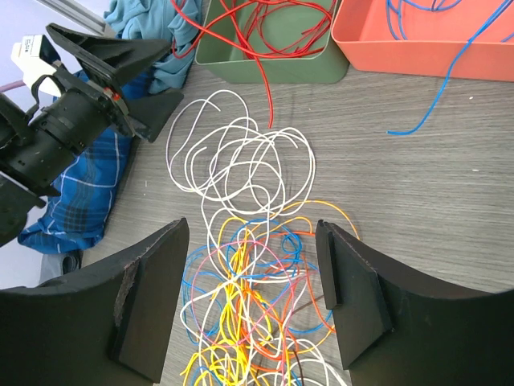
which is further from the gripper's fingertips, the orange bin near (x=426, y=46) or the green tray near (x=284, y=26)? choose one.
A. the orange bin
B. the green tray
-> B
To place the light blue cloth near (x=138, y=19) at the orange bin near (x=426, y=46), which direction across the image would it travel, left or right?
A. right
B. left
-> A
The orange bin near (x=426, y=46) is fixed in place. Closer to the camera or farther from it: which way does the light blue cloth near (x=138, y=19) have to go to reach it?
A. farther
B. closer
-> B
